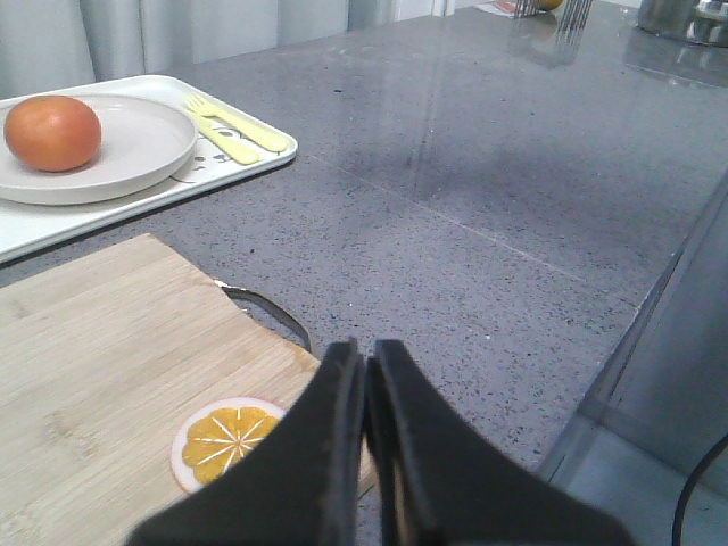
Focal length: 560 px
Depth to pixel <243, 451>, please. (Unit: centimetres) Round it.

25 cm

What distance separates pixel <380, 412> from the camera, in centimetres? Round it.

10 cm

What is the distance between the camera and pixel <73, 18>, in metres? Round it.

0.63 m

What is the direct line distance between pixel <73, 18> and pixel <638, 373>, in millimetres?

1212 mm

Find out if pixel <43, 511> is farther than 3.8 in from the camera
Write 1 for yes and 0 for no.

1

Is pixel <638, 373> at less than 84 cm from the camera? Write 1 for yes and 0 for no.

0

